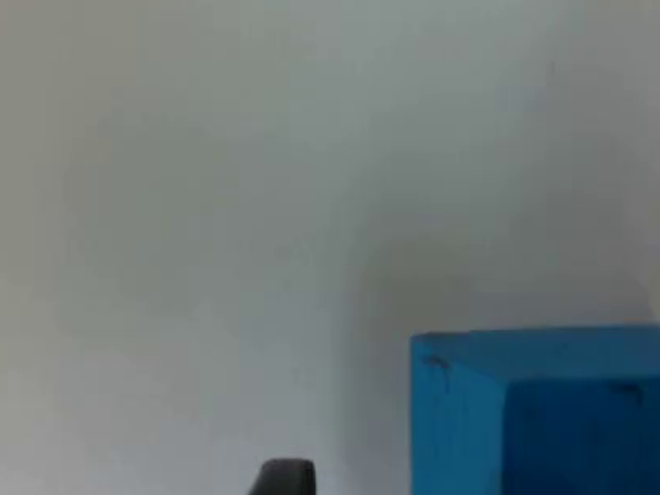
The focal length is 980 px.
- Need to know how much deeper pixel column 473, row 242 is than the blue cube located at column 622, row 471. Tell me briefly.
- Pixel column 473, row 242 sits 46 mm further back.
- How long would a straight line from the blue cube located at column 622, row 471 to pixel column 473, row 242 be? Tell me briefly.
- The distance is about 57 mm.
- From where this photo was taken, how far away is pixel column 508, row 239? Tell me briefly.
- The camera is 179 mm from pixel column 508, row 239.
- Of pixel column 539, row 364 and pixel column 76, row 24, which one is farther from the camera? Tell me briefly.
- Pixel column 76, row 24.
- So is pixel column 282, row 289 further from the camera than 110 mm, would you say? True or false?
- True
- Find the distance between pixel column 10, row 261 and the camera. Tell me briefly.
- The depth is 164 mm.
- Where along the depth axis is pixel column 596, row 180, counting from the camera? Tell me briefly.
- Somewhere near 181 mm.
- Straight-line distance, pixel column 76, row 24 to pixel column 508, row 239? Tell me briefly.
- I'd say 84 mm.
